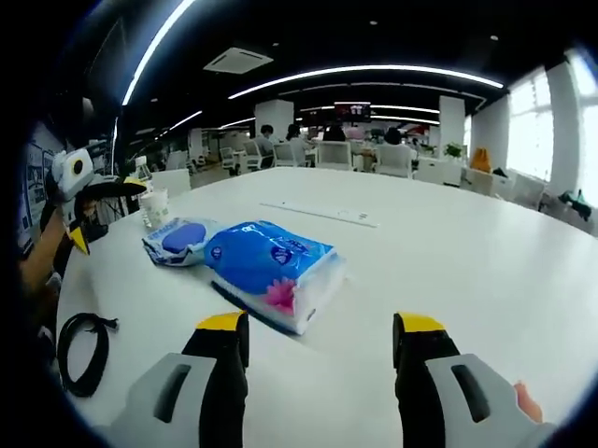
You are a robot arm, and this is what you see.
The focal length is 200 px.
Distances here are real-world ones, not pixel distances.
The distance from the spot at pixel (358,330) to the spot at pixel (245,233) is 14.6 centimeters.
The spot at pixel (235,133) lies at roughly 500.4 centimeters from the camera.
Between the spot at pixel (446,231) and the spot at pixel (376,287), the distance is 24.2 centimeters.
